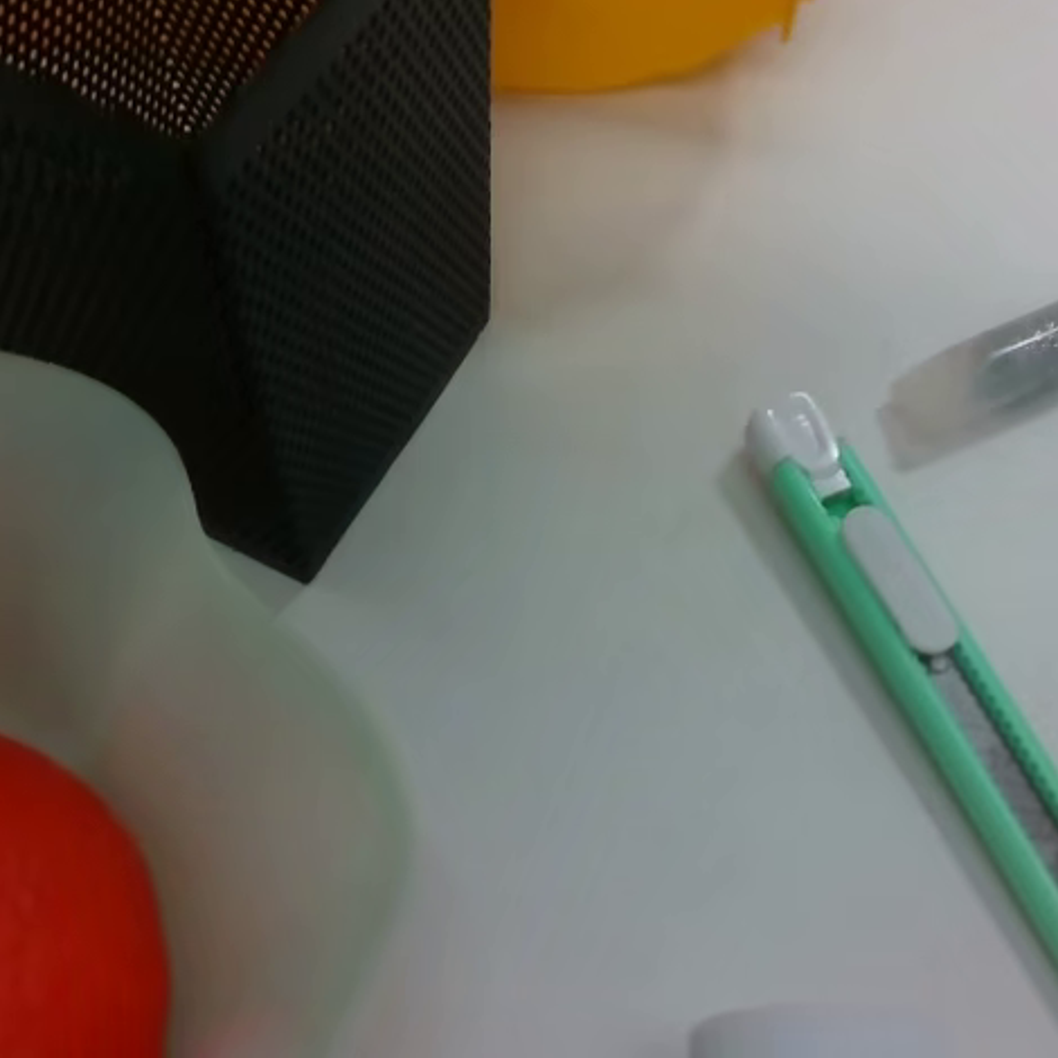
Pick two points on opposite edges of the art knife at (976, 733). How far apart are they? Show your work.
Actual size ≈ 1.7 cm
Endpoints: (927, 764), (1017, 709)
Apparent size = √((1017 - 927)² + (764 - 709)²) = 105 px
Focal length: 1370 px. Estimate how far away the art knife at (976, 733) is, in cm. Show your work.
Distance from the camera = focal length · actual size / apparent size = 1370 · 1.7 / 105 = 22.2 cm
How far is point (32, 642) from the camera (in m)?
0.217
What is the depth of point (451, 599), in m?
0.254
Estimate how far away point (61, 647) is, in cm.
21.3
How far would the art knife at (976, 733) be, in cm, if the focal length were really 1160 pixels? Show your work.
Distance from the camera = focal length · actual size / apparent size = 1160 · 1.7 / 105 = 18.8 cm
